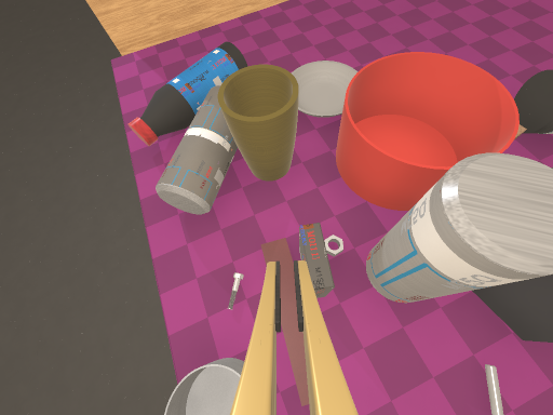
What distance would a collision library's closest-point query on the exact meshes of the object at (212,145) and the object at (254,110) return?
7 mm.

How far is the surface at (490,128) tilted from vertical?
1°.

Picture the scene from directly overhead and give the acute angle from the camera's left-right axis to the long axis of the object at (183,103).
49°.

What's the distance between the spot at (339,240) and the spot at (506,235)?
136 mm.

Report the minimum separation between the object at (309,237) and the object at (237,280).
53 mm.

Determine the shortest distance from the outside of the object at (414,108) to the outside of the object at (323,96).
7 mm.

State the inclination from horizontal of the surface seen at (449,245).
90°.

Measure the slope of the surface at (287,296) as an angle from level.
0°.

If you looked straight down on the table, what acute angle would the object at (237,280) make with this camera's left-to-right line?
79°.

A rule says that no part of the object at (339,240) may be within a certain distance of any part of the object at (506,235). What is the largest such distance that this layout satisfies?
21 mm.

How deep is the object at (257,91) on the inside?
88 mm.

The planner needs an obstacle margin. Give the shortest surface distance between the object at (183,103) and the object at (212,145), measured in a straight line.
5 mm.

